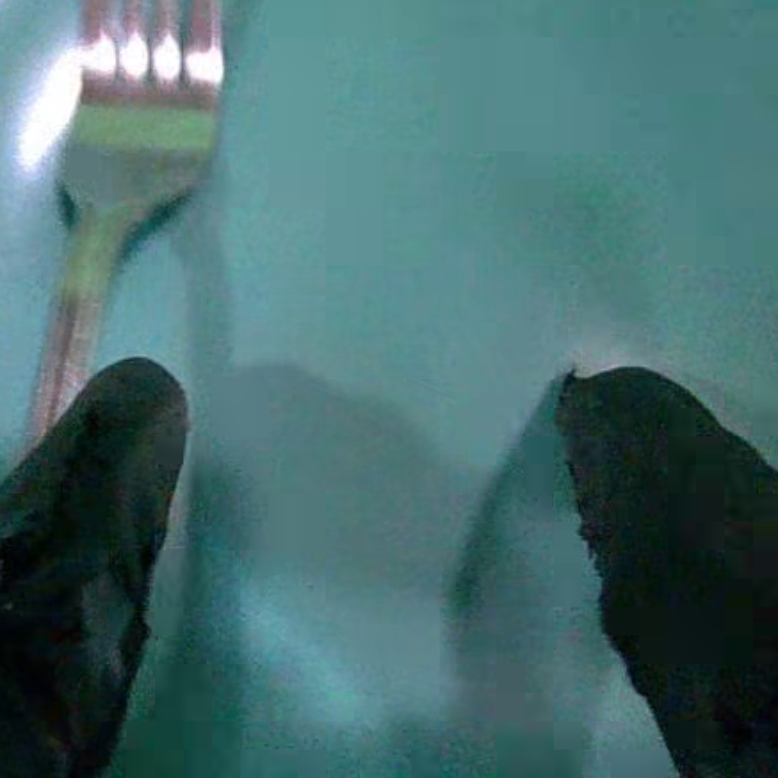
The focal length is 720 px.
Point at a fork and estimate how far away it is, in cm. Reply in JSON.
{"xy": [141, 136], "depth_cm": 10.8}
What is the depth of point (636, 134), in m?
0.111
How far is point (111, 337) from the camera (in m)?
0.105
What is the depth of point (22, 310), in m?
0.104
